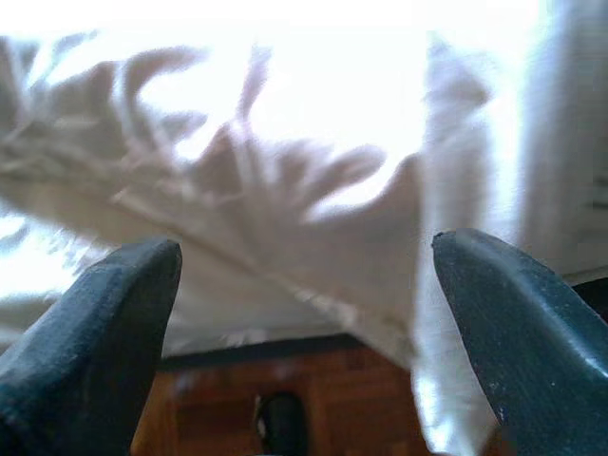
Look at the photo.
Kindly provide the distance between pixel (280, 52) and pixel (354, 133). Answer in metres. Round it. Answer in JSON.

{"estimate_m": 0.04}

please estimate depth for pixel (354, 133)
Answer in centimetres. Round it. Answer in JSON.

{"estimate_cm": 16}

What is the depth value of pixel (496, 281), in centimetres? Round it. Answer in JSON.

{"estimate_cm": 7}

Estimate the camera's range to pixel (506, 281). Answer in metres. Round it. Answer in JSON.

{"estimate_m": 0.07}

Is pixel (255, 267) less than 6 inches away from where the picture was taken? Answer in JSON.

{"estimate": false}

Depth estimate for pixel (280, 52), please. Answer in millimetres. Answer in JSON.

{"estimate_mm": 152}

